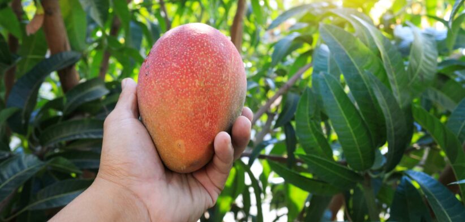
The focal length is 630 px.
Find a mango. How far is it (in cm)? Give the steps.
Position in the image: (190, 93)
Opposite edges: (177, 171), (202, 24)
Apparent span = √((202 - 177)² + (171 - 24)²) = 149 px
Actual span ≈ 12.3 cm
Distance = focal length · actual span / apparent span = 630 · 12.3 / 149 = 52.0 cm
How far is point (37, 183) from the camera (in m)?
0.68
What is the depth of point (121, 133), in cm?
54.0
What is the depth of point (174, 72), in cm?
51.2
